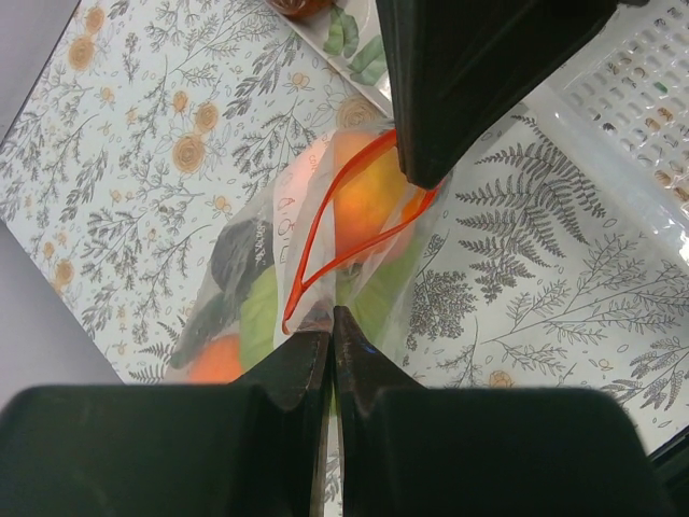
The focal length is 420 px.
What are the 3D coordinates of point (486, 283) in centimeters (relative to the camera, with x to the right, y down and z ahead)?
(11.8, 1.7, 33.1)

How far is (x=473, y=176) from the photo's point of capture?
33.3 cm

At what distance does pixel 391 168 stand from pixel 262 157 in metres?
0.234

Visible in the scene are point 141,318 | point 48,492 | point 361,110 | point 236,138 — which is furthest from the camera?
point 141,318

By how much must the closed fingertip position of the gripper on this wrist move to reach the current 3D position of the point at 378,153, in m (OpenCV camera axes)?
(0.021, -0.069, 0.050)

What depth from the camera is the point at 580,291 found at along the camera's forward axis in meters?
0.307

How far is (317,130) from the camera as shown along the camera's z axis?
38.0 centimetres

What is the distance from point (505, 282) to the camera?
1.069 feet

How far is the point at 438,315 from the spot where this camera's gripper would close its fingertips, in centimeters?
21.4

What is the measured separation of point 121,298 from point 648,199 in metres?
0.478

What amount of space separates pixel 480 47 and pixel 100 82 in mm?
484

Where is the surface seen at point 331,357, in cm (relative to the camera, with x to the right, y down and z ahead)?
(-0.1, 2.3, 10.4)

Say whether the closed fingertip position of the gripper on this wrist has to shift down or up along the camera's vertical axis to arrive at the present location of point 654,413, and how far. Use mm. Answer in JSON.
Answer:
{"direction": "down", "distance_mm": 87}

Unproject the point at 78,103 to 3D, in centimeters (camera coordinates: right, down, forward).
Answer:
(-30.1, -18.5, 48.7)

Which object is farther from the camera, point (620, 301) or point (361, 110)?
point (361, 110)

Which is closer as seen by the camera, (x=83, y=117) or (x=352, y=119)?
(x=352, y=119)

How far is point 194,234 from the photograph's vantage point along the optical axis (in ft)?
1.412

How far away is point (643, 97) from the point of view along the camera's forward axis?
29.2cm

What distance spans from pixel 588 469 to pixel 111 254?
0.518 metres

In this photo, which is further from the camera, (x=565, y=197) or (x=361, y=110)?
(x=361, y=110)

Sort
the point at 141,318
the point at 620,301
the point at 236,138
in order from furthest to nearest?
the point at 141,318 → the point at 236,138 → the point at 620,301

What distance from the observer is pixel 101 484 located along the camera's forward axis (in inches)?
1.15

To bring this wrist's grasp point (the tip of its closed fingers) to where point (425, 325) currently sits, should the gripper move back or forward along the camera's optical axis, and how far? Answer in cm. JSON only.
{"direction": "forward", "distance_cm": 19.9}

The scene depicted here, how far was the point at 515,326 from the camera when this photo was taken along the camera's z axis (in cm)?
32.4

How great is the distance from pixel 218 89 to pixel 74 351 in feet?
1.149

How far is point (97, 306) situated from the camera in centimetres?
48.0

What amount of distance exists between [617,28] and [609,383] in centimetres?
25.4
